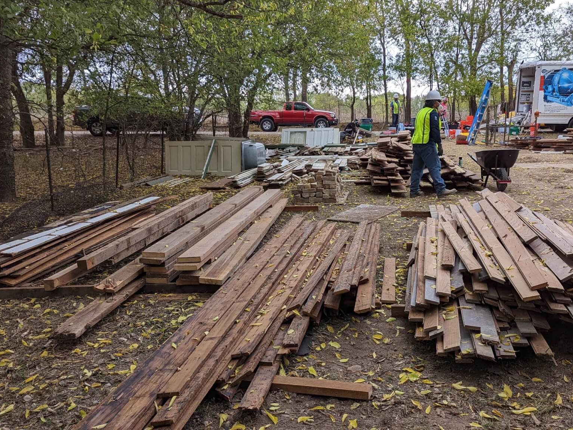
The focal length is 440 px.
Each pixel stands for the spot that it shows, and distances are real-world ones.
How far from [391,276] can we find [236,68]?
825 cm

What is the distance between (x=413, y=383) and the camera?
10.6 ft

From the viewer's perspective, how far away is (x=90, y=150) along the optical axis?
1575cm

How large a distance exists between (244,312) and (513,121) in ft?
79.1

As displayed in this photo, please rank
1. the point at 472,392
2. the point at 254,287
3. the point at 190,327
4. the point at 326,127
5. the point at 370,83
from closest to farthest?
the point at 472,392, the point at 190,327, the point at 254,287, the point at 326,127, the point at 370,83

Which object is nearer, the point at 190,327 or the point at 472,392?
the point at 472,392

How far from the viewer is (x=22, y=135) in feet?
51.5

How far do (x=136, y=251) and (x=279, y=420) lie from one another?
367 cm

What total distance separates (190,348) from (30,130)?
15.5m

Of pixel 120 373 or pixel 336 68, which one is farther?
pixel 336 68

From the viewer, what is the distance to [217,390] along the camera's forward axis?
3053 millimetres

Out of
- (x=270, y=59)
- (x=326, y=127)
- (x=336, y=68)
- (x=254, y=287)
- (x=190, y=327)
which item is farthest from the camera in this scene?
(x=326, y=127)

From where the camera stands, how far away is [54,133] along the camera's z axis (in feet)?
51.3

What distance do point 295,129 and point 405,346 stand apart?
15.2 m

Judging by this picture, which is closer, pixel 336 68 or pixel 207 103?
pixel 207 103

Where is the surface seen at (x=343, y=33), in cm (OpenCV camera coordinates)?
(225, -712, 1699)

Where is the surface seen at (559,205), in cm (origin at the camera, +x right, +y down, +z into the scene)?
(507, -17, 784)

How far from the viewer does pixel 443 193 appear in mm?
8887

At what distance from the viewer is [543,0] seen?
2719cm

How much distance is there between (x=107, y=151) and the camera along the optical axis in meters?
15.9

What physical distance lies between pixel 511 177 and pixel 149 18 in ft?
30.3

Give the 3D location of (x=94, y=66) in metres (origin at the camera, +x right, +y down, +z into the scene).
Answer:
(-3.98, -3.09, 9.27)

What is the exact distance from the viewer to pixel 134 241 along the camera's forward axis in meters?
5.73
